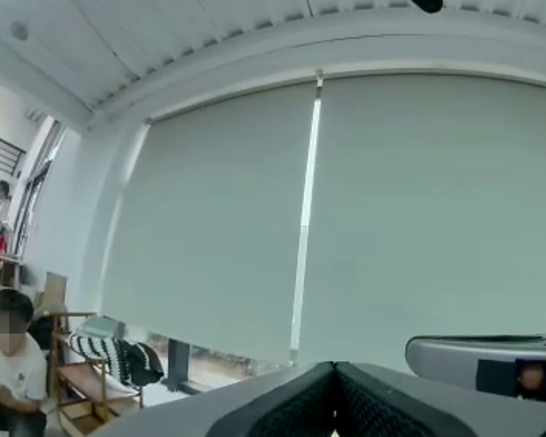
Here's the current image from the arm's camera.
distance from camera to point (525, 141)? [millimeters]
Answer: 875 millimeters, roughly.
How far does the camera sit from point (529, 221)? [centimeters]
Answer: 74.6 centimeters or so.
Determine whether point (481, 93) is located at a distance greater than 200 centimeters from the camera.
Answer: no
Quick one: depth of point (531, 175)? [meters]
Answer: It's 0.807 meters away.
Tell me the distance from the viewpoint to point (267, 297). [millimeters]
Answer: Looks like 1214 millimeters.
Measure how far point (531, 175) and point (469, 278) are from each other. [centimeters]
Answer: Around 75.7 centimeters, point to point.
